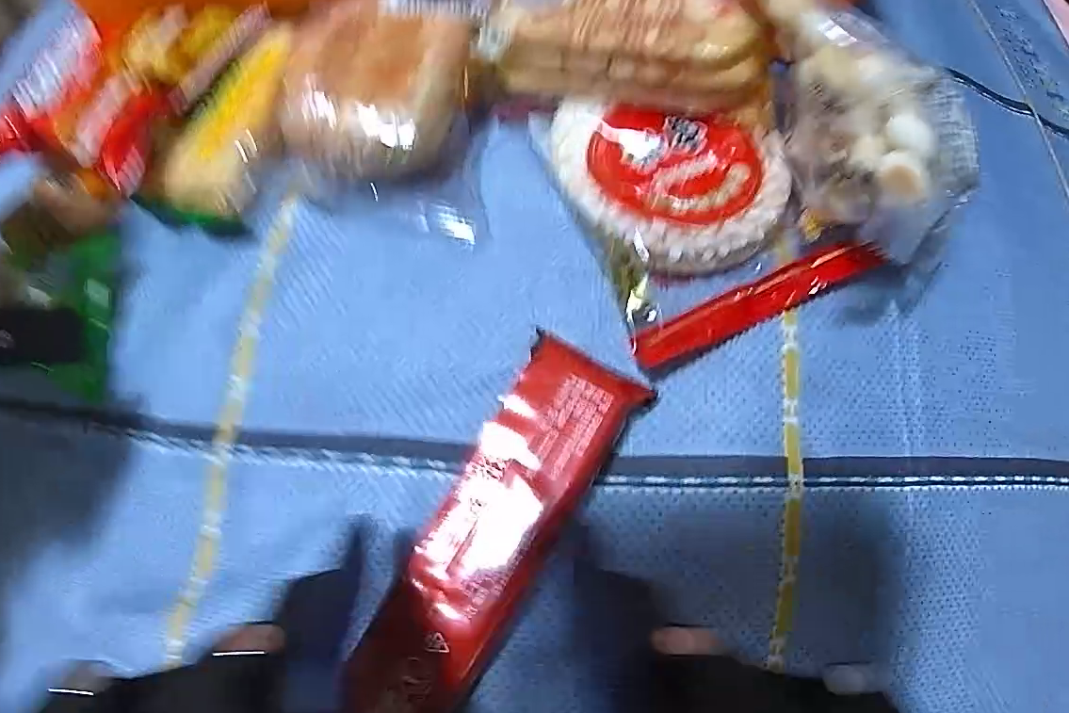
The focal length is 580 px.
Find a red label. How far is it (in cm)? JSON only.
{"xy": [672, 181], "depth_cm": 13.8}
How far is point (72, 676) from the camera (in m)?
0.064
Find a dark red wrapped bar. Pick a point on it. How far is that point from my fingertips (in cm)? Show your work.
Where the fingertips would meet: at (476, 541), depth ≈ 12.9 cm
Dark red wrapped bar: at (497, 553), depth ≈ 12.3 cm
Forward = object depth - fingertip depth = 12.3 - 12.9 = -0.6 cm
Right of the fingertips ≈ 0.5 cm
Down from the fingertips ≈ 0.1 cm
Straight-line distance = sqrt(forward^2 + right^2 + down^2) = sqrt((-0.6)^2 + 0.5^2 + 0.1^2) = 0.8 cm
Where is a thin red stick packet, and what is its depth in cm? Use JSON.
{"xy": [752, 303], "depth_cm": 13.2}
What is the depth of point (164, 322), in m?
0.167
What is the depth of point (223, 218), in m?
0.168
